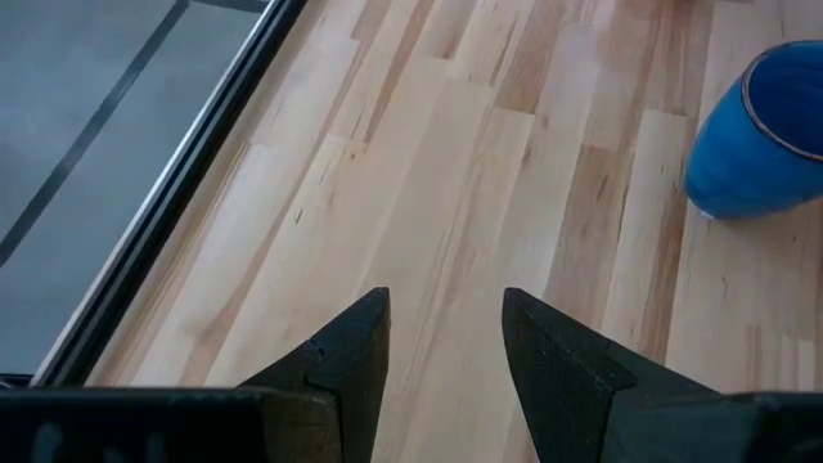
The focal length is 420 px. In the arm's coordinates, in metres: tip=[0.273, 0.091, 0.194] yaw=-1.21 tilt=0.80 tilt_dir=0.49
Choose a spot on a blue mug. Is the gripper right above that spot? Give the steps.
Blue mug: pixel (755, 161)
Spot straight below the gripper: (469, 385)
Gap right in the image: about 0.178 m
Gap up in the image: about 0.114 m
Image right, in the arm's axes = (cos(yaw), sin(yaw)) = (cos(-1.21), sin(-1.21)) = (0.353, -0.936)
Image up, in the arm's axes = (-sin(yaw), cos(yaw)) = (0.936, 0.353)
Move = gap right * image right + gap up * image up = 0.178 * (0.353, -0.936) + 0.114 * (0.936, 0.353) = (0.170, -0.126) m
New position = tip + move = (0.273, 0.091) + (0.170, -0.126) = (0.443, -0.035) m
Length of the move = sqrt(0.170^2 + (-0.126)^2) = 0.212 m
Lined up (within 0.02 m)? 0.212 >= 0.02, so no
